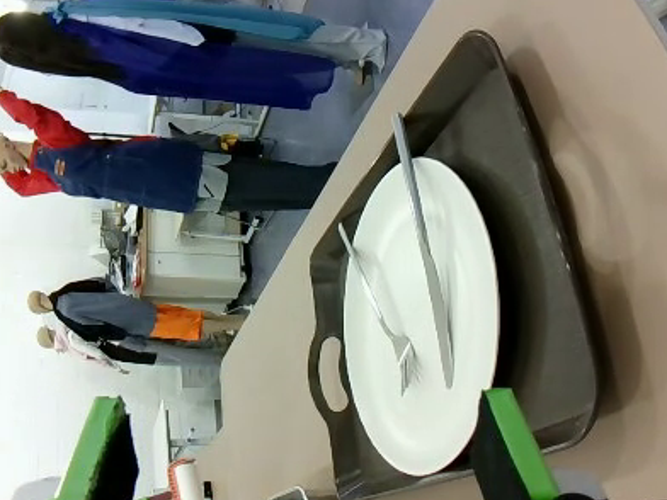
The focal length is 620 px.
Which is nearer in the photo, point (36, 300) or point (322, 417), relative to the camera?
point (322, 417)

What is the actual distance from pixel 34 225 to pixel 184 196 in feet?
10.997

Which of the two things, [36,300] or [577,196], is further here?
[36,300]

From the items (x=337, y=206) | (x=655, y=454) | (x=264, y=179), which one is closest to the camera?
(x=655, y=454)

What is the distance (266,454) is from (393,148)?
2.026ft

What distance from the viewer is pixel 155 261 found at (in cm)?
444.5

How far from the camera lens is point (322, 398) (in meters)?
0.694

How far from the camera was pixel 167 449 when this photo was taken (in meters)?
4.406

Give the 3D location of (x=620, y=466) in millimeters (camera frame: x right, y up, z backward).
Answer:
(161, -121, -306)

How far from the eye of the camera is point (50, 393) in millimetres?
4604

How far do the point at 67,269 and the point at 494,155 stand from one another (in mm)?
5325

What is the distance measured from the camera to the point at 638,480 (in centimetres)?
29.1

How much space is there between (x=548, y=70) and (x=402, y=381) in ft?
0.931

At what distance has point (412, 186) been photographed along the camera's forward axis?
18.97 inches

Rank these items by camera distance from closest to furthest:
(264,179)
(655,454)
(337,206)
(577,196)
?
(655,454) → (577,196) → (337,206) → (264,179)

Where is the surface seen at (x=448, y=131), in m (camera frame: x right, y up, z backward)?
(0.093, 0.095, -0.488)

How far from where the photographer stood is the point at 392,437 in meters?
0.519

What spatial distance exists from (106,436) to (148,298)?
4.654m

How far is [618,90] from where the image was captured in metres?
0.323

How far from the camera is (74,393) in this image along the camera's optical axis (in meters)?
4.686

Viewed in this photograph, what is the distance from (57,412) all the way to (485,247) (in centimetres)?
495.3

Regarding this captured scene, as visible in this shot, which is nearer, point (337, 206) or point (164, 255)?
point (337, 206)

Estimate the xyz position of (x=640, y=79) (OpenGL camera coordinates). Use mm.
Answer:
(171, 95, -306)
